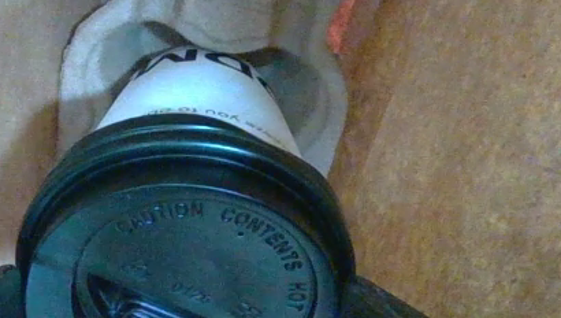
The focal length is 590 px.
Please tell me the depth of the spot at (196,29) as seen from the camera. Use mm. Maybe 198 mm.
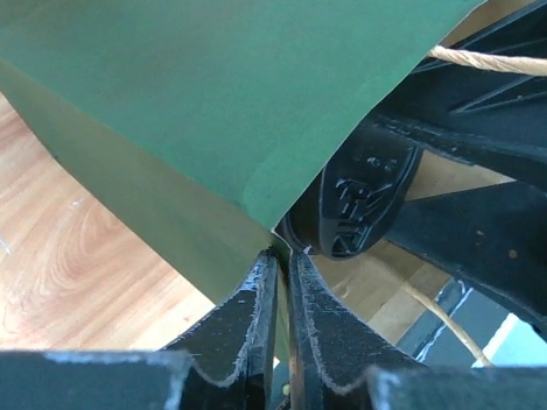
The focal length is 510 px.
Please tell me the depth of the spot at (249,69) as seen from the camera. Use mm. Maybe 157 mm.
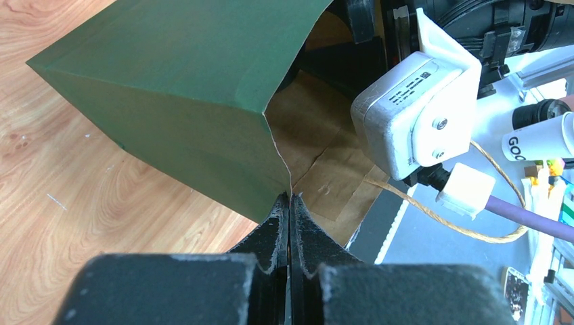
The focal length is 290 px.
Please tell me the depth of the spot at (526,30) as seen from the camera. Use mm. Maybe 155 mm.
